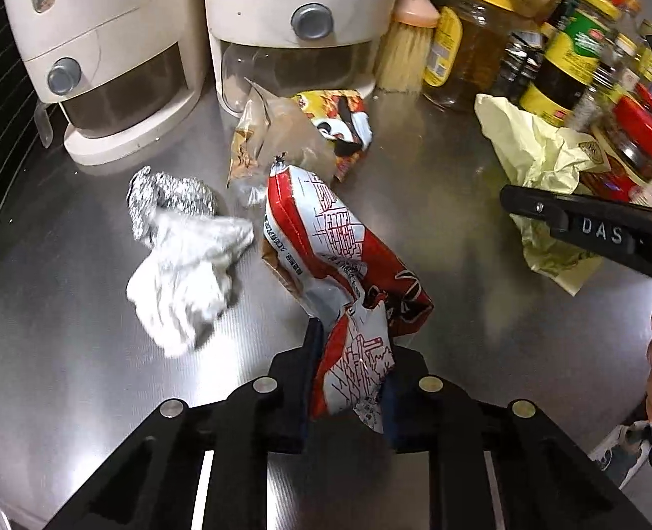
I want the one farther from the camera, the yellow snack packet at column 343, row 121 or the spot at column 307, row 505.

the yellow snack packet at column 343, row 121

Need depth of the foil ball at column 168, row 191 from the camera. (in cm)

about 14.9 centimetres

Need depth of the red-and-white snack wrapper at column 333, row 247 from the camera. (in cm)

about 10.8 centimetres

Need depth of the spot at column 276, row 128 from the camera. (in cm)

about 13.8 centimetres

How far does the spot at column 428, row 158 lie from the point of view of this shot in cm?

about 22.2 centimetres

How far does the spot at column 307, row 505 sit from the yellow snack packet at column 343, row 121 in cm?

about 21.7 centimetres

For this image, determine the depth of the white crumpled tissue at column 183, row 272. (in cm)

about 13.2 centimetres

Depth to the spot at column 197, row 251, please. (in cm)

about 13.3 centimetres

